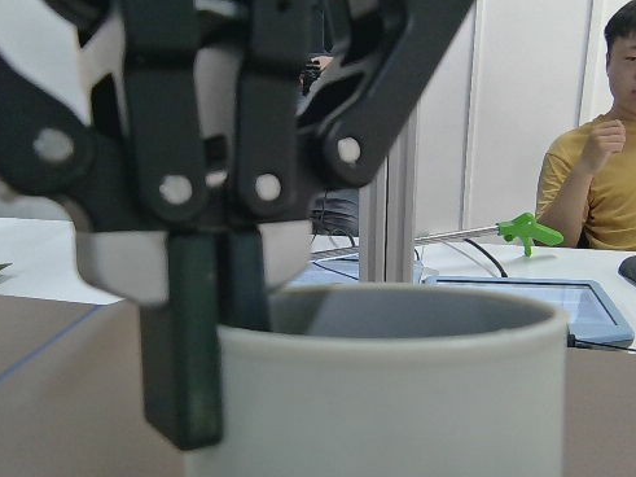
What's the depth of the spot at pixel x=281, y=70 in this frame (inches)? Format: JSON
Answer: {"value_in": 4.8}
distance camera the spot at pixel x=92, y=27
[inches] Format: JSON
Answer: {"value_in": 4.7}
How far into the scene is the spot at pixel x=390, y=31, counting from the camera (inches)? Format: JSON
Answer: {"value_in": 5.6}
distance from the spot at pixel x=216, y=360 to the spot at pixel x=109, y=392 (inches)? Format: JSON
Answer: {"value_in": 21.7}
